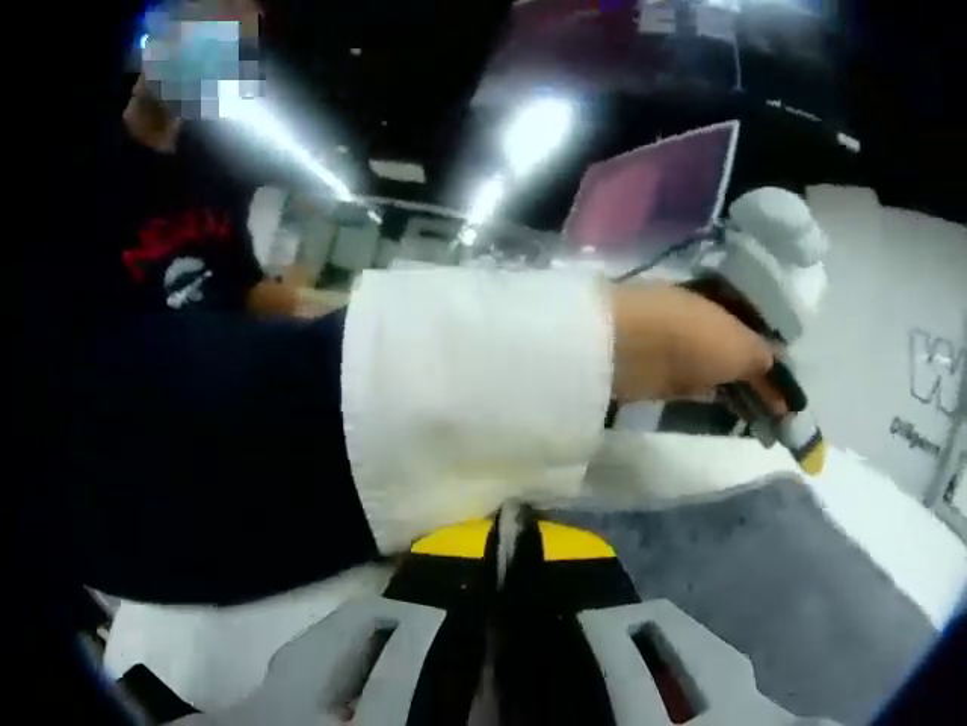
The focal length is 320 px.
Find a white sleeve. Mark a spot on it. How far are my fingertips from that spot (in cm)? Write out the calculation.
Where the fingertips would meet: at (530, 507), depth ≈ 12.8 cm
White sleeve: at (478, 369), depth ≈ 10.4 cm
Forward = object depth - fingertip depth = 10.4 - 12.8 = -2.4 cm
Right of the fingertips ≈ -2.0 cm
Down from the fingertips ≈ -5.7 cm
Distance = √(forward² + right² + down²) = √((-2.4)² + (-2.0)² + (-5.7)²) = 6.5 cm
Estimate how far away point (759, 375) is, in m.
0.124
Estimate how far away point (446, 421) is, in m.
0.102
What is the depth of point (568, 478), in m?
0.118
